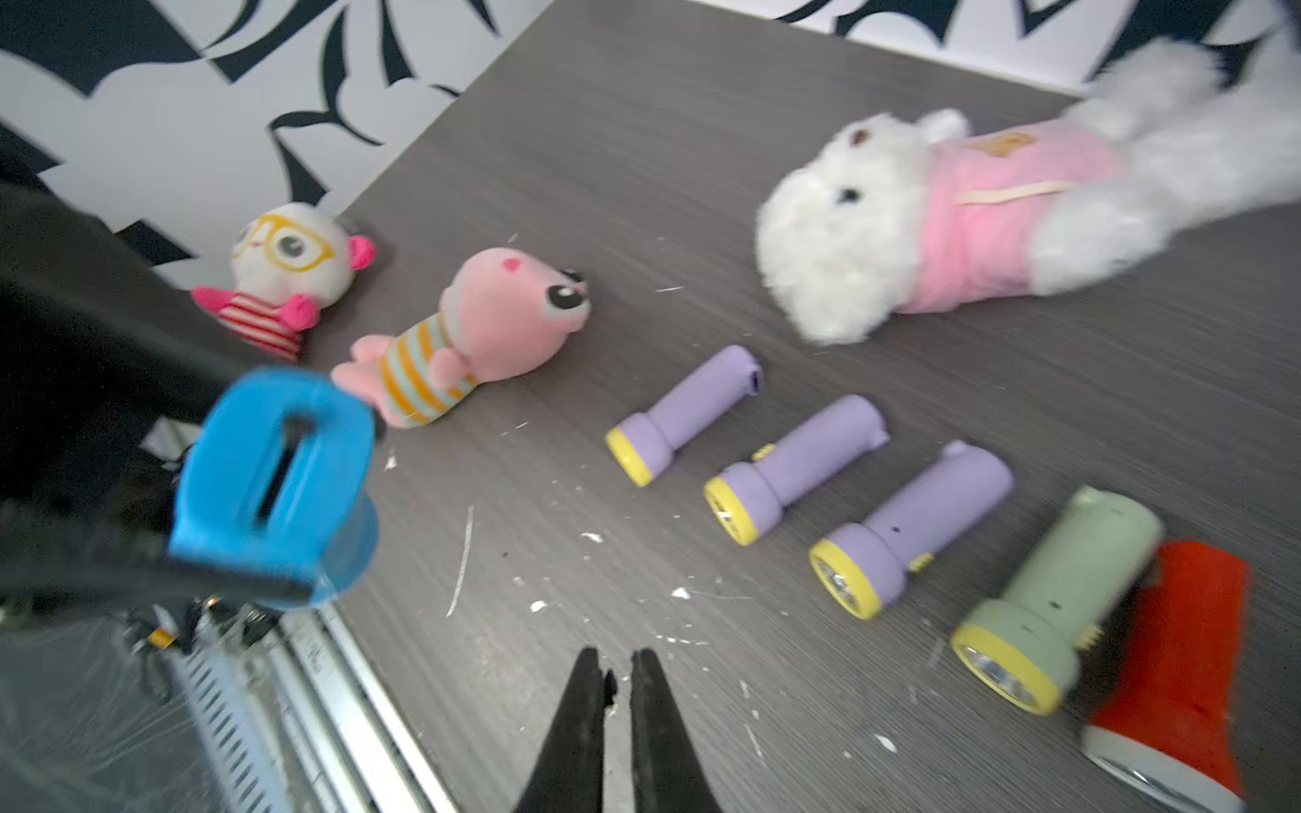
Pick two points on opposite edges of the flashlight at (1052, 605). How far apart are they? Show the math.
True size ≈ 12.0 cm
Opposite edges: (992, 687), (1132, 500)
Size in pixels = √((1132 - 992)² + (687 - 500)²) = 234 px
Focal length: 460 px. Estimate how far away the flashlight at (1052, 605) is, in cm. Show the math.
Depth = focal length × true size / size in pixels = 460 × 12.0 / 234 = 23.6 cm
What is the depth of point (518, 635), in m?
0.330
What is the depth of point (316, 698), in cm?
34.9
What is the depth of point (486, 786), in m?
0.299
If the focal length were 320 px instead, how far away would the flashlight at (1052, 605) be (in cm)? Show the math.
Depth = focal length × true size / size in pixels = 320 × 12.0 / 234 = 16.4 cm
